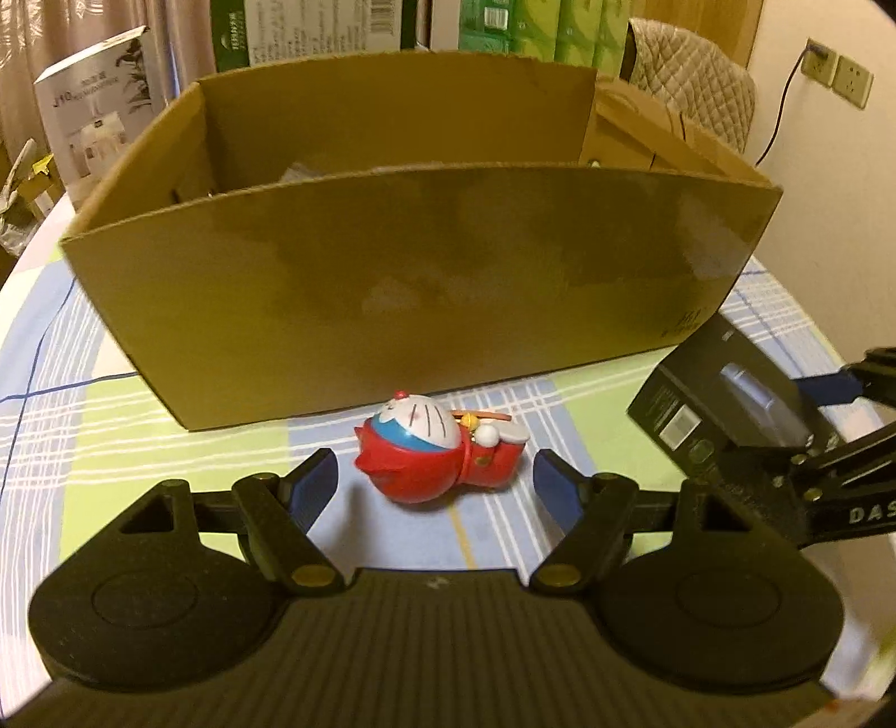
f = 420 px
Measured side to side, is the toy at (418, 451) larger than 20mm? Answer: yes
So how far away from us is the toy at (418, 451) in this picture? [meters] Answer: Looks like 0.151m.
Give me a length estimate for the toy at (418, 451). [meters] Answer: I'd put the toy at (418, 451) at 0.066m.
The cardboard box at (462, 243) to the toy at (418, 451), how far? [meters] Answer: Estimated: 0.076m.
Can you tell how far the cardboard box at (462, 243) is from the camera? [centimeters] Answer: Somewhere near 14.1cm.
